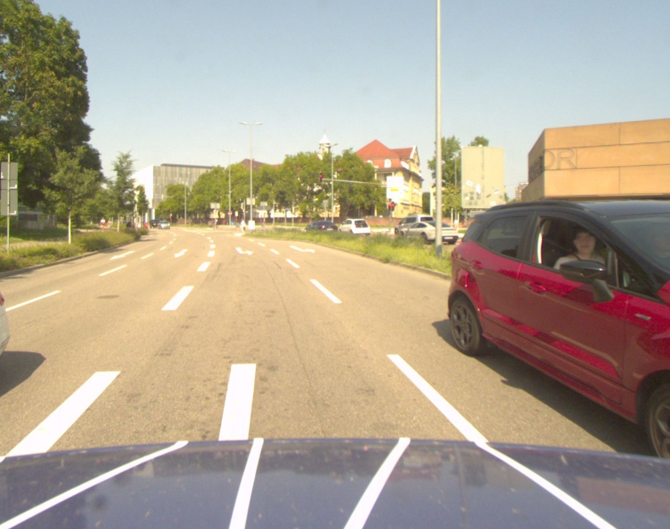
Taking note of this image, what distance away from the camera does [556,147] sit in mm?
31896

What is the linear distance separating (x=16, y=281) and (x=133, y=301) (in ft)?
19.6

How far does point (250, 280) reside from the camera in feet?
38.8

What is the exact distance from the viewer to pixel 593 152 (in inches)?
1235

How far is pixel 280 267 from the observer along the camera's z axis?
580 inches

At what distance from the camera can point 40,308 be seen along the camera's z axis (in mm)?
7857

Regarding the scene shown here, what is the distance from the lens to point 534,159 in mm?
40534

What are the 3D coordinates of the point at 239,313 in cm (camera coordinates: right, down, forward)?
(-178, 86, 761)

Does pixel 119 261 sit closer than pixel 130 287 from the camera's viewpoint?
No

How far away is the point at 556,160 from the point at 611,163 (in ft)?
9.73

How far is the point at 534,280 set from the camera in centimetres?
391

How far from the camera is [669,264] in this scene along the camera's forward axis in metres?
3.92

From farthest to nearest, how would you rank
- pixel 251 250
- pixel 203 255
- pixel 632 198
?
pixel 632 198
pixel 251 250
pixel 203 255

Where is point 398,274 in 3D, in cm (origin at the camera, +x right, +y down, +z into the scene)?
(160, 24, 1268)

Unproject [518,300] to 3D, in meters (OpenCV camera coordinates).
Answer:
(1.44, 0.28, 3.92)

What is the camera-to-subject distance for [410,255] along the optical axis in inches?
569

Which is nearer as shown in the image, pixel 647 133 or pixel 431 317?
pixel 431 317

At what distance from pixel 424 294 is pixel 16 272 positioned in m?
13.0

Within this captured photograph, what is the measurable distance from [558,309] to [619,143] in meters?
32.9

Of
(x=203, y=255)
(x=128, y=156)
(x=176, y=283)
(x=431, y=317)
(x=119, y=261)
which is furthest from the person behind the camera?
(x=128, y=156)

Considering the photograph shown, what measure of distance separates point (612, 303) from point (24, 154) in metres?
30.0

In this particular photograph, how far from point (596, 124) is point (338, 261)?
23811 mm
